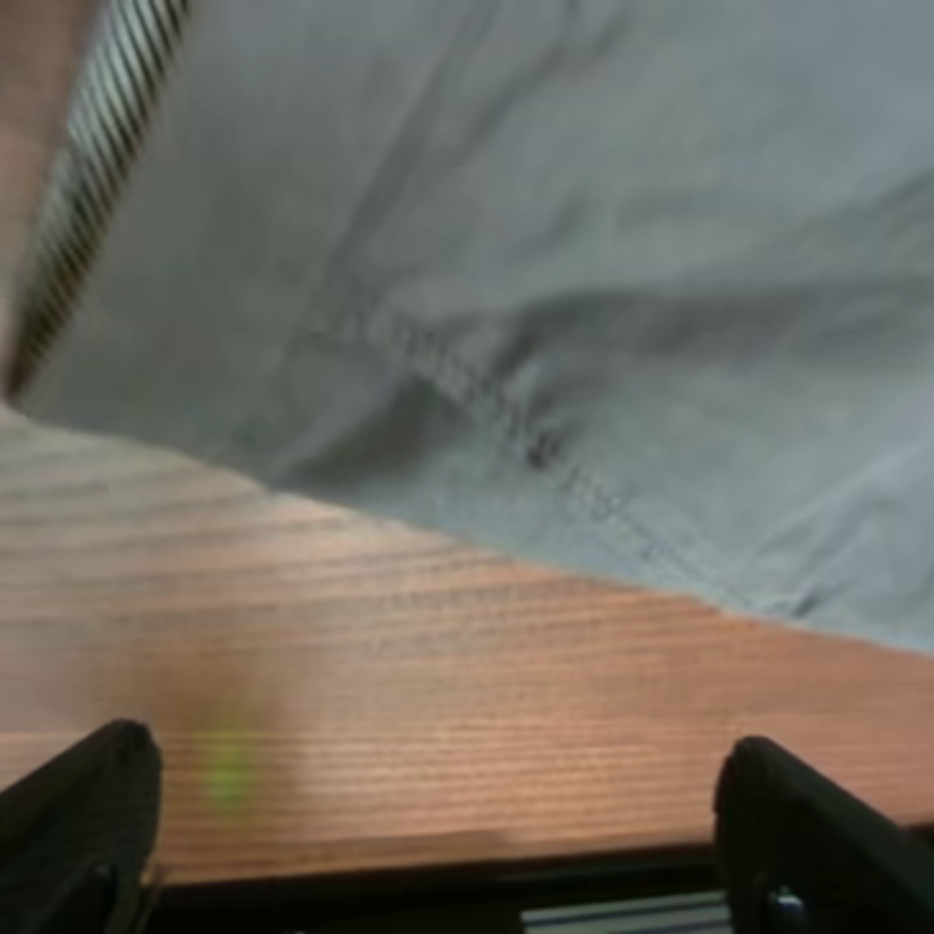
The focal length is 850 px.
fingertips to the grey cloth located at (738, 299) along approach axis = 9.9 centimeters
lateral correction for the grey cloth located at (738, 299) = right
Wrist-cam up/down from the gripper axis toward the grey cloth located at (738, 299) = up
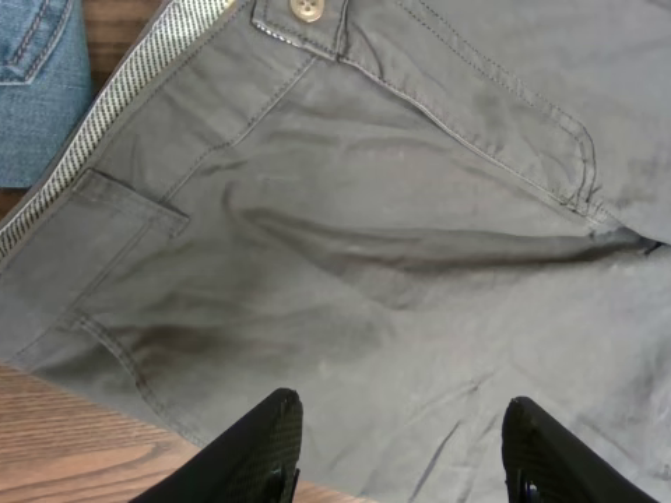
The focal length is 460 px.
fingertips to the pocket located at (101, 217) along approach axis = 12.6 centimeters
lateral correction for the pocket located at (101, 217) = left
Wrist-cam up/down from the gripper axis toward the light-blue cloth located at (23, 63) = up
